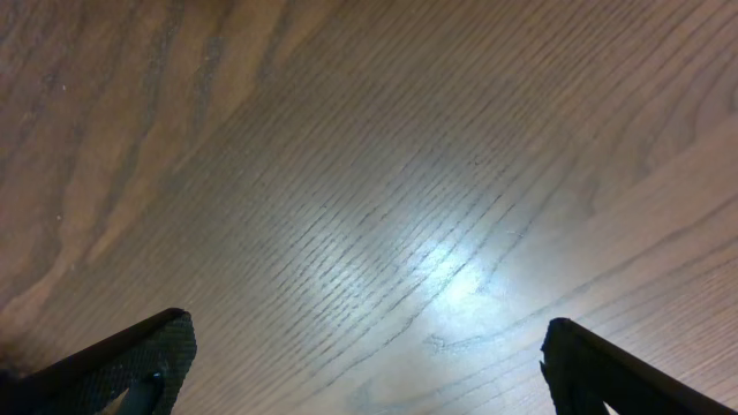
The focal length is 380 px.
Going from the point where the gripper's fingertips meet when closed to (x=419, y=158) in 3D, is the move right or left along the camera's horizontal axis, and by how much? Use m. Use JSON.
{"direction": "right", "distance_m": 0.028}

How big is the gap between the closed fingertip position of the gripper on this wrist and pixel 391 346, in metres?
0.163

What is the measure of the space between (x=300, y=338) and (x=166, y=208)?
11.3 cm

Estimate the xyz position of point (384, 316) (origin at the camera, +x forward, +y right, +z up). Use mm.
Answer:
(236, 12, -70)

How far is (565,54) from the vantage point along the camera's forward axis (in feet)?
0.591

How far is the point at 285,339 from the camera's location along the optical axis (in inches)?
9.40

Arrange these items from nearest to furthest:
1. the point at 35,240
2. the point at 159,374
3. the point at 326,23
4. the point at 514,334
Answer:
the point at 159,374
the point at 326,23
the point at 35,240
the point at 514,334

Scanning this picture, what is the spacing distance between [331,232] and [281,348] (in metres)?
0.091

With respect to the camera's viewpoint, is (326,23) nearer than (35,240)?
Yes

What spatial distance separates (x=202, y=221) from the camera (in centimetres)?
20.3

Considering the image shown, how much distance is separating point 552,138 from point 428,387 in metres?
0.185

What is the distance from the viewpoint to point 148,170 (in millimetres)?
190

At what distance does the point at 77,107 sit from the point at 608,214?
11.27 inches

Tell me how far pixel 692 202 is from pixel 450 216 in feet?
0.471

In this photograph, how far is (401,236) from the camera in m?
0.214

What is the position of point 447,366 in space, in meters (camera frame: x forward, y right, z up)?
(0.256, 0.057, -0.110)

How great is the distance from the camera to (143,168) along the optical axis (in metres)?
0.190

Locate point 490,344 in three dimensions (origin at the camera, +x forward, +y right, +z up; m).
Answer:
(0.250, 0.084, -0.093)

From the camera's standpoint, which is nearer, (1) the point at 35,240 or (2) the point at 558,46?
(2) the point at 558,46

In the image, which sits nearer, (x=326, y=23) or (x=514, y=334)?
(x=326, y=23)

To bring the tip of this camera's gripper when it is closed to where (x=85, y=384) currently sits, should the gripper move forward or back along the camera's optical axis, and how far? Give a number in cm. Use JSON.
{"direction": "back", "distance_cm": 3.2}

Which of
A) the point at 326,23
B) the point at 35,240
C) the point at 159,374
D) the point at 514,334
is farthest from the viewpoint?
the point at 514,334

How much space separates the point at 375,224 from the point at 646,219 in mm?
161

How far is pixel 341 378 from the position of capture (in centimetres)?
25.5

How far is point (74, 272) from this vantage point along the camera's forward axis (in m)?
0.211

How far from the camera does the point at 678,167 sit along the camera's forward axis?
20.7cm

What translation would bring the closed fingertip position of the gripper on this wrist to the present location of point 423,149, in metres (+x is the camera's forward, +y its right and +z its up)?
(0.100, 0.030, 0.064)
